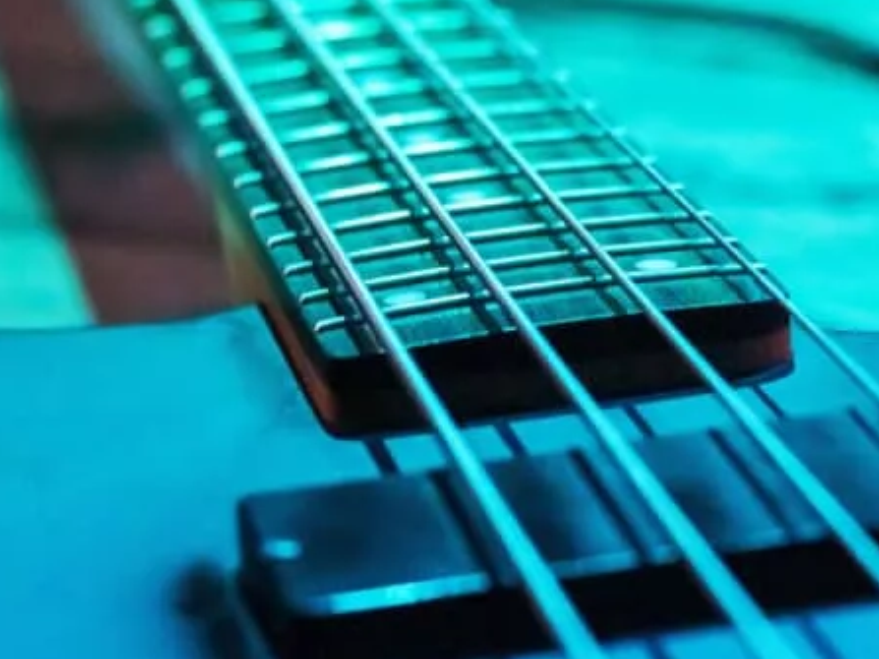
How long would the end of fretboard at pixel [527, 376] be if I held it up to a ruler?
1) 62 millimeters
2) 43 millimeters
1

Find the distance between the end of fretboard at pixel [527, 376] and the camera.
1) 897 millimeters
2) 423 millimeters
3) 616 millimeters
2

